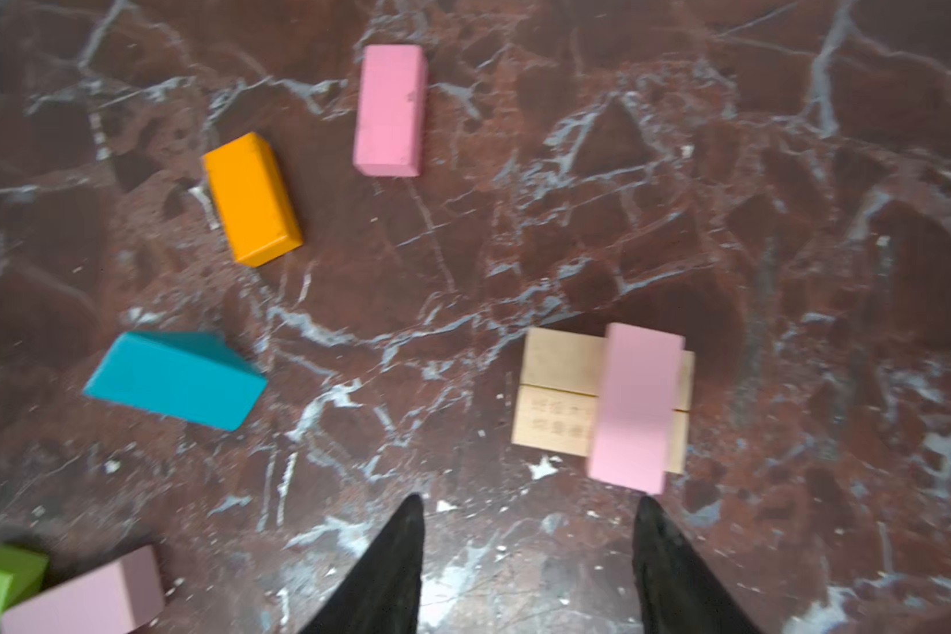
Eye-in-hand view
Turn the image a quarter turn counterclockwise. Which of the orange painted wooden bar at (251, 199) or the teal wedge-shaped wooden block at (173, 378) would then be further right?
Options: the orange painted wooden bar | the teal wedge-shaped wooden block
the teal wedge-shaped wooden block
To bring the teal wedge-shaped wooden block at (173, 378) toward the pale pink painted wooden bar at (635, 407), should the gripper drag it rightward in the image?
Options: yes | no
yes
If I poke the right side of the teal wedge-shaped wooden block at (173, 378), as seen in the image, does it move closer to the pale pink painted wooden bar at (635, 407)?
Options: no | yes
no
